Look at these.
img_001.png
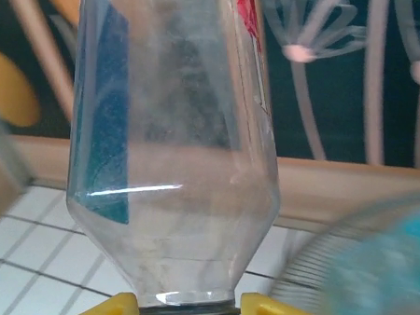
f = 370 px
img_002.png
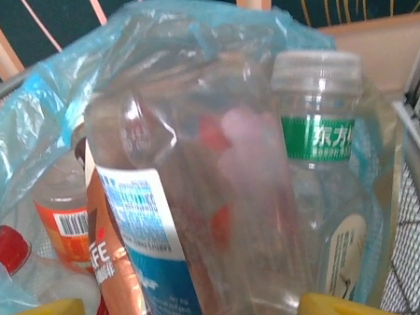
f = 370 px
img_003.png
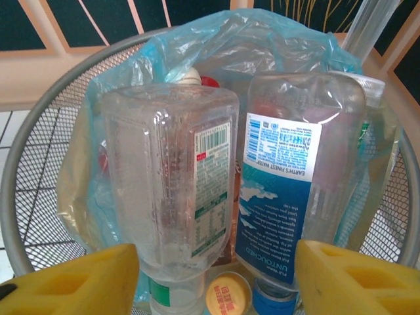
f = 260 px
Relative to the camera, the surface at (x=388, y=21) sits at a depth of 469mm.
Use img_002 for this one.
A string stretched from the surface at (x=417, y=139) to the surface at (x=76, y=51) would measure 489mm.
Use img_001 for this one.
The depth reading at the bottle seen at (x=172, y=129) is 90mm.
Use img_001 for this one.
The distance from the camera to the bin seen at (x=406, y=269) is 213mm.
